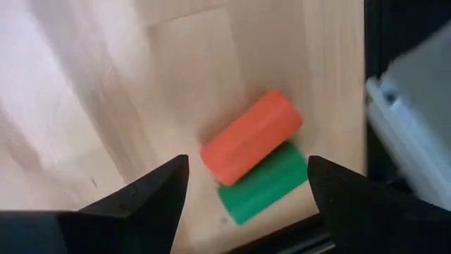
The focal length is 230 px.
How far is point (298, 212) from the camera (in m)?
0.19
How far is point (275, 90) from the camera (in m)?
0.15
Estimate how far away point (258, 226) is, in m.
0.19
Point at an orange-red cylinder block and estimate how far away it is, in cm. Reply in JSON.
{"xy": [251, 137], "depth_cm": 12.5}
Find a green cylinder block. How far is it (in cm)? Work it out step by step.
Position in the image: (264, 183)
Edges: (225, 209), (304, 156)
Apparent span = sqrt((304 - 225)^2 + (209 - 156)^2) = 95 px
Real span ≈ 6.1 cm
Depth = focal length * real span / apparent span = 230 * 6.1 / 95 = 14.8 cm
